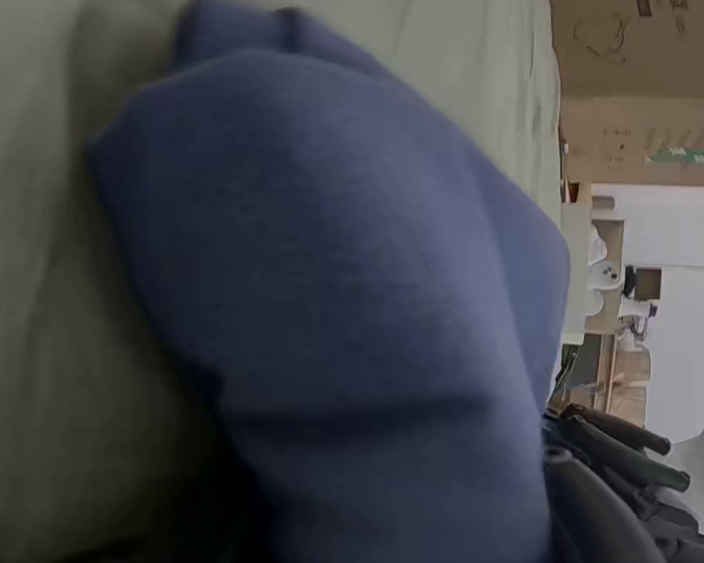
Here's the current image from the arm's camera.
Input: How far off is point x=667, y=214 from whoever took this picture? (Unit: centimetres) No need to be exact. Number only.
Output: 232
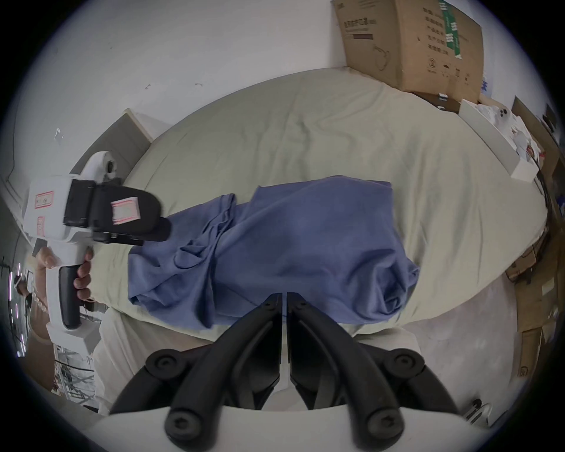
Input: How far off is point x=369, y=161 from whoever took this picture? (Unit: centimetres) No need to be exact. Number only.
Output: 23
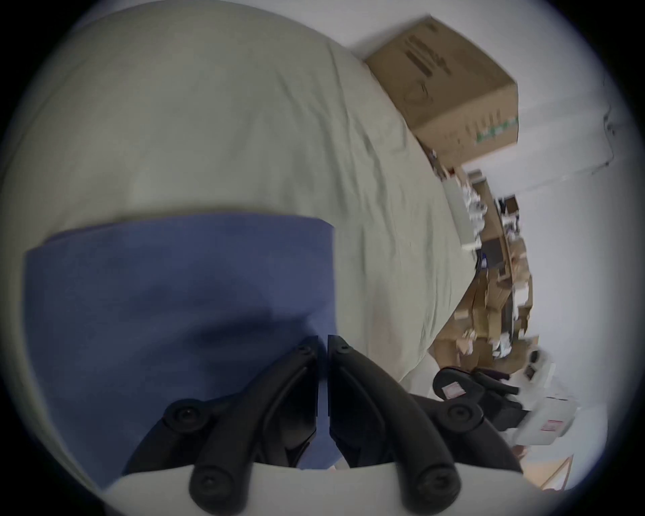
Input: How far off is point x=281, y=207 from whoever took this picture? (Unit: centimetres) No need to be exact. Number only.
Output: 15
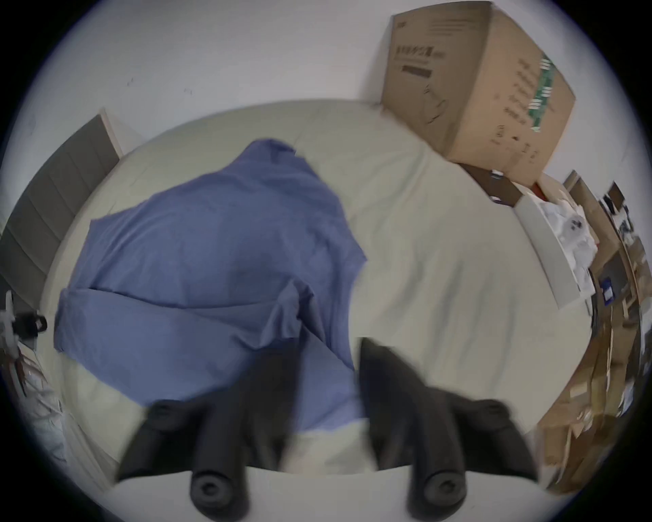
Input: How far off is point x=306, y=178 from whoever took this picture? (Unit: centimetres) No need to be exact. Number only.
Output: 29
